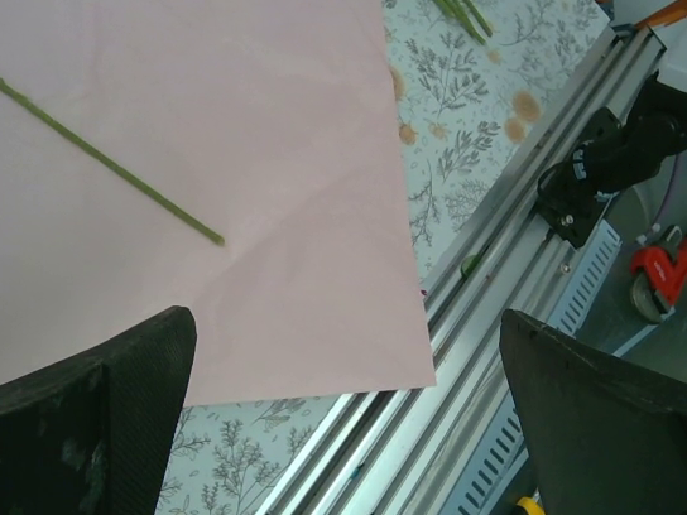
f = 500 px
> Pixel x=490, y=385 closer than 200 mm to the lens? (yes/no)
No
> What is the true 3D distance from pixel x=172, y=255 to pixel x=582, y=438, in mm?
312 mm
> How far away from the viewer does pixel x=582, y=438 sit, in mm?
95 mm
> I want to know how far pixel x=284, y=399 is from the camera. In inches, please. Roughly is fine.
14 in
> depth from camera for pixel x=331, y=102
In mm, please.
443 mm
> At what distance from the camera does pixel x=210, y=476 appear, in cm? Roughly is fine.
33 cm
